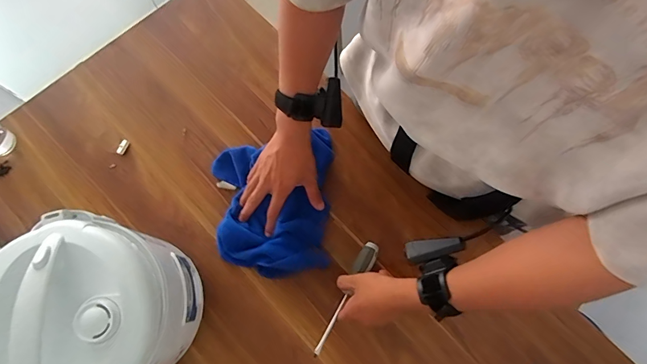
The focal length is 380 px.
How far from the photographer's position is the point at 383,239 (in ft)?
2.057

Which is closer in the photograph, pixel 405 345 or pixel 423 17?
pixel 423 17

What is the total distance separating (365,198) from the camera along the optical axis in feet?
2.132

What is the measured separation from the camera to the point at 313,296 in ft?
2.041

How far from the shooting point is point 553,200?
0.370 metres

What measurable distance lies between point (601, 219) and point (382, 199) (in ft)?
1.214

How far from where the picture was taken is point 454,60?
295 mm

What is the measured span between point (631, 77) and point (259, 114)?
0.594 m

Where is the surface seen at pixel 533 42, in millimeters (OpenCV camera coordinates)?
(144, -96, 259)

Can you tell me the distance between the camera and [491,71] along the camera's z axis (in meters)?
0.298

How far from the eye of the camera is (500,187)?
1.301 feet

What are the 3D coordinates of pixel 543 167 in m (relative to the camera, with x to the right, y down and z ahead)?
(0.203, -0.013, 0.348)

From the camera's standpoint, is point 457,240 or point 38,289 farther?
point 457,240

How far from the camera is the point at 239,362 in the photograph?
570 mm

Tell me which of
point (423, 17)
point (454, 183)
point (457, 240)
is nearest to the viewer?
point (423, 17)

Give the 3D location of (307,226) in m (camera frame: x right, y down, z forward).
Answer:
(-0.025, 0.070, 0.586)

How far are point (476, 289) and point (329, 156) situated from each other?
342mm

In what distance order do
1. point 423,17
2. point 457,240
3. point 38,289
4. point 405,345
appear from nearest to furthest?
point 423,17, point 38,289, point 457,240, point 405,345

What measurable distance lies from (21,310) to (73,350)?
0.213 ft

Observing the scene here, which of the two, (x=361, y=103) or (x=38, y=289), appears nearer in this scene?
(x=38, y=289)

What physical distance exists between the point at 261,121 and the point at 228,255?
269 millimetres

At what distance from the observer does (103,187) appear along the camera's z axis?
0.644 meters

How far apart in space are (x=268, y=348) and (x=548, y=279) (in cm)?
41.5
